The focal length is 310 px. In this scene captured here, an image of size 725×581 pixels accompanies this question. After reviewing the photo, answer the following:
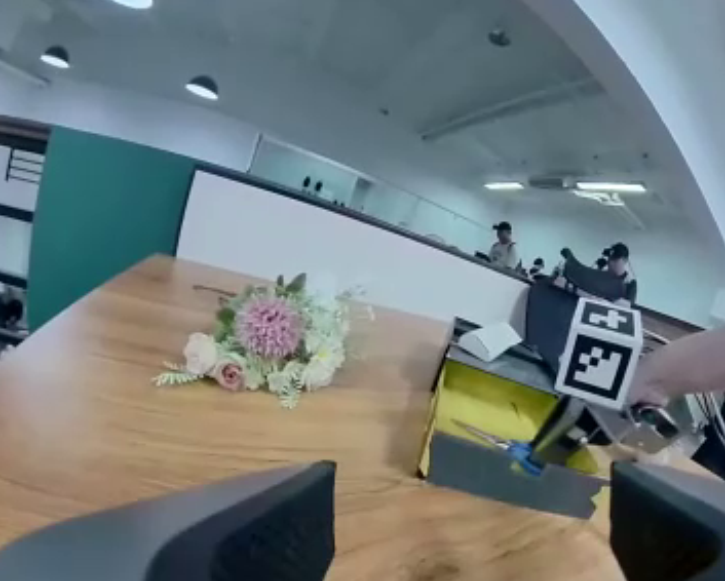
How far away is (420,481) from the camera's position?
24.9 cm

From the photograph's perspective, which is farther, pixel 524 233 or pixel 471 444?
pixel 524 233

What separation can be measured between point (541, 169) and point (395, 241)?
4.89 meters

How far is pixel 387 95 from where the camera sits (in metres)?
4.62

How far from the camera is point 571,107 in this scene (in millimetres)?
2793

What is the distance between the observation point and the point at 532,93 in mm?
2990

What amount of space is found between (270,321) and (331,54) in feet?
16.36

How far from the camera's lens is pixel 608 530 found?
186 mm

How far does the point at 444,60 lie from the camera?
3.25 meters

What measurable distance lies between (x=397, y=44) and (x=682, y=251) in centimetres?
482.3

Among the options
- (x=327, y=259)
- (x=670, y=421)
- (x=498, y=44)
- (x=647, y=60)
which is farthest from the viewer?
(x=498, y=44)

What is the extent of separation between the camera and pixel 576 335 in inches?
8.56

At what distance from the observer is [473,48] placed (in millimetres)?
2794

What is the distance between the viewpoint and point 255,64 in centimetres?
434.3

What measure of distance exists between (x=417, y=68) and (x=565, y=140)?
2243 millimetres

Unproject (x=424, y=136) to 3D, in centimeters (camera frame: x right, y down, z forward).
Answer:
(93.8, -270.3, 512.8)

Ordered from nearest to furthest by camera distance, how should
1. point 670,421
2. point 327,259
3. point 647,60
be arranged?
1. point 670,421
2. point 327,259
3. point 647,60

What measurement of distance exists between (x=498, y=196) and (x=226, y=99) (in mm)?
4683

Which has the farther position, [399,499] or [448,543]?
[399,499]

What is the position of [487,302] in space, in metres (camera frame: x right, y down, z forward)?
(0.419, 0.039, 0.993)

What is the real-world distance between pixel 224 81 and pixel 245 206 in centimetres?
501.9

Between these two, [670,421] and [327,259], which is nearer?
[670,421]

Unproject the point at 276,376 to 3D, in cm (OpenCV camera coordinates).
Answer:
(-9.3, 8.9, 33.3)
